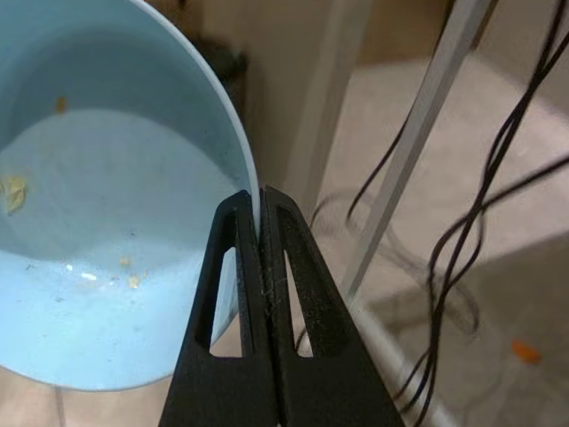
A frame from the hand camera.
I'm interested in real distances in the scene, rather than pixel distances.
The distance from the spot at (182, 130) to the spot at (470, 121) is 146.7 cm.
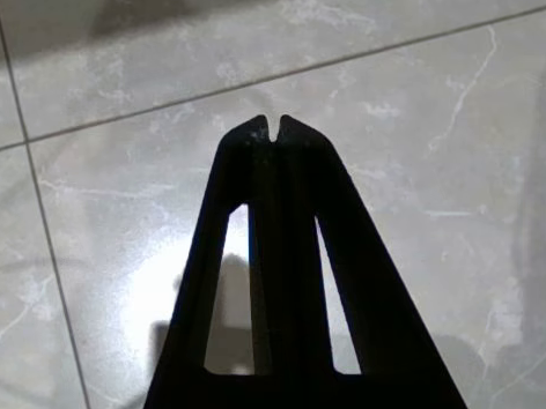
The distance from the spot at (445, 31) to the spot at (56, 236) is 40.8 cm.
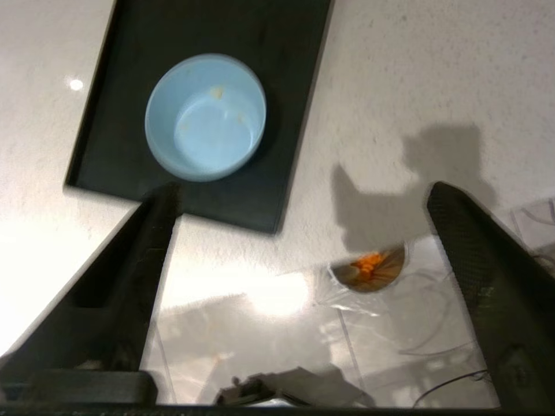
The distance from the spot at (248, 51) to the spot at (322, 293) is 92.4 cm.
